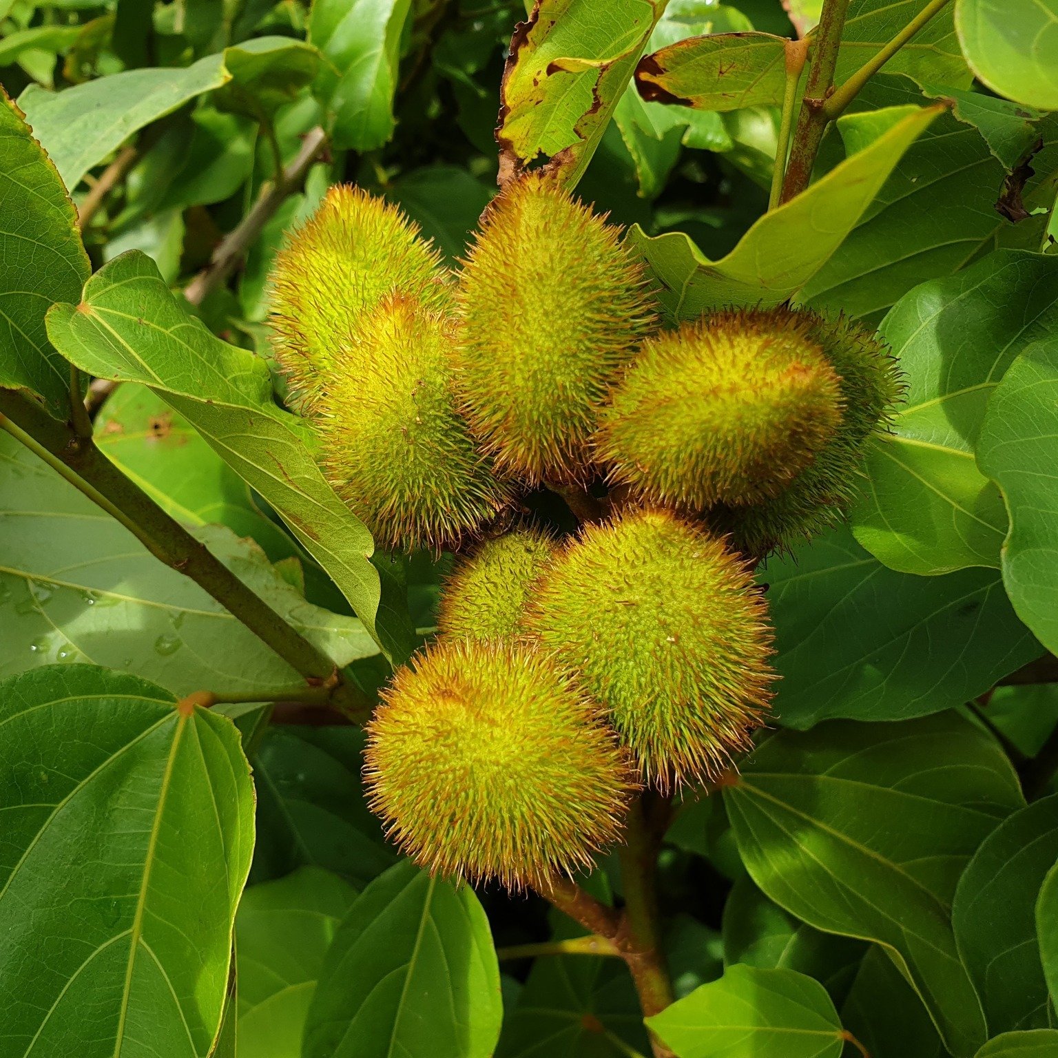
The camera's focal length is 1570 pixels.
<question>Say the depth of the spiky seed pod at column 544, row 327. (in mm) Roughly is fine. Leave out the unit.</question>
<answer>230</answer>
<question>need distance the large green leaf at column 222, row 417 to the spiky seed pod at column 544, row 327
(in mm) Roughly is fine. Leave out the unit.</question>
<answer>48</answer>
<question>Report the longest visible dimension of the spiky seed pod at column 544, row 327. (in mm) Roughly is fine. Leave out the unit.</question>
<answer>44</answer>
